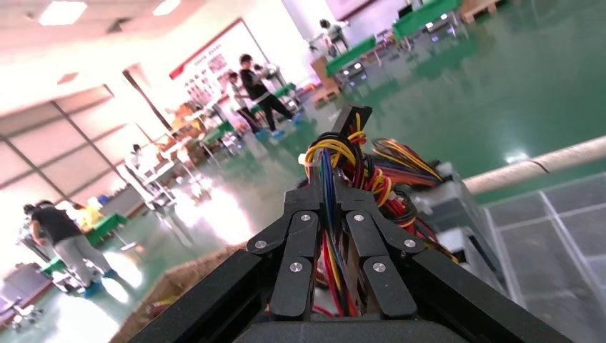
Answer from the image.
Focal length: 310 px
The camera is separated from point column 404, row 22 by 5.42 m.
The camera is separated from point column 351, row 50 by 6.33 m.
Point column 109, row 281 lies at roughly 4.24 m from the camera.
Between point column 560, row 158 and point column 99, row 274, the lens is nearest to point column 560, row 158.
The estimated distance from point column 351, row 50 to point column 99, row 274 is 5.84 m.
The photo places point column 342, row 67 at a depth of 6.54 m.
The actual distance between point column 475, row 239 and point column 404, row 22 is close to 5.93 m.
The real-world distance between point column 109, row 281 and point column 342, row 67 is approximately 5.57 m.
